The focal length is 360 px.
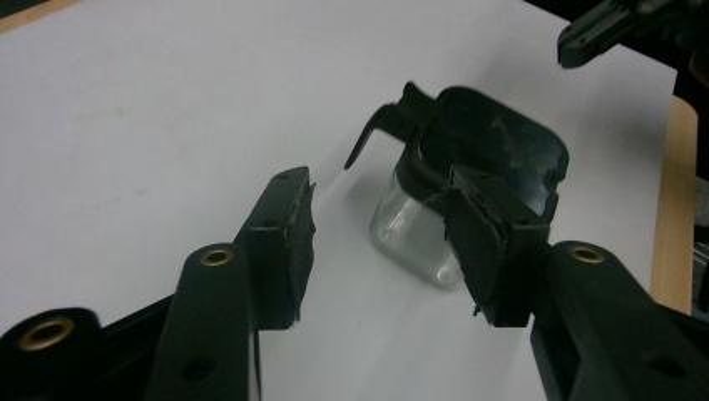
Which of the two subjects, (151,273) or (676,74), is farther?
(676,74)

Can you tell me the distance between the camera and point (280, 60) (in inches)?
12.34

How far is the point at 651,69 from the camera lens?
16.66 inches

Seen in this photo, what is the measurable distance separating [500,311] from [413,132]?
0.115 meters

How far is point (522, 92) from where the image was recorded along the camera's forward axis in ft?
1.159

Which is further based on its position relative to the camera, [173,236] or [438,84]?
[438,84]

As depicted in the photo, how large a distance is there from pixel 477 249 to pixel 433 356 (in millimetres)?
138

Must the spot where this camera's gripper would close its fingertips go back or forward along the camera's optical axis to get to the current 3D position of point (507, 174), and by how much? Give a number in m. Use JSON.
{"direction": "forward", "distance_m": 0.058}

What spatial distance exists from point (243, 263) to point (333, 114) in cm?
23.2

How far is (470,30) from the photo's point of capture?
1.303 ft

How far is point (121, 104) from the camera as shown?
257mm

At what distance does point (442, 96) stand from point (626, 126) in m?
0.273

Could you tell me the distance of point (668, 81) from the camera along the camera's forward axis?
416 mm

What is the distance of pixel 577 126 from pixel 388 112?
0.802 feet

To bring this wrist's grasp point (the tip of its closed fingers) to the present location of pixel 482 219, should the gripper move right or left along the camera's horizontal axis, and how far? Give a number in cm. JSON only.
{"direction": "right", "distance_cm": 2.1}

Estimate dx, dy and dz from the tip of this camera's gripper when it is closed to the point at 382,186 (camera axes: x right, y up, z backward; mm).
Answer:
(10, 12, -149)

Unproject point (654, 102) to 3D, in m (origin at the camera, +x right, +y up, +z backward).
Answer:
(0.321, 0.105, -0.385)

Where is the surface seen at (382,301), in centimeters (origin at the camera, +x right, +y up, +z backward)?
(1.6, -6.0, -21.7)

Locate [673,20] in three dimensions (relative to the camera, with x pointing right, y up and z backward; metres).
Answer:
(0.194, 0.110, -0.220)

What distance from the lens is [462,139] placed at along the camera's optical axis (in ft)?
0.584

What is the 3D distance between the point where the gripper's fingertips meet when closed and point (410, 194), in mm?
62

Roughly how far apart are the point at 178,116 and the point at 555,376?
0.271m

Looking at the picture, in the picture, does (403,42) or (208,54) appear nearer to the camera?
(208,54)

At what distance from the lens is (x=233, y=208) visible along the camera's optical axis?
9.04 inches

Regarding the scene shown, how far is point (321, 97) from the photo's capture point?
29.9 cm

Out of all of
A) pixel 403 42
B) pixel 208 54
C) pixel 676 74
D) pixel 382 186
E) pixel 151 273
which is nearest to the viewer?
pixel 151 273

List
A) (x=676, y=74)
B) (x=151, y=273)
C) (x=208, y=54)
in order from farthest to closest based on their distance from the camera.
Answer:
(x=676, y=74) > (x=208, y=54) > (x=151, y=273)
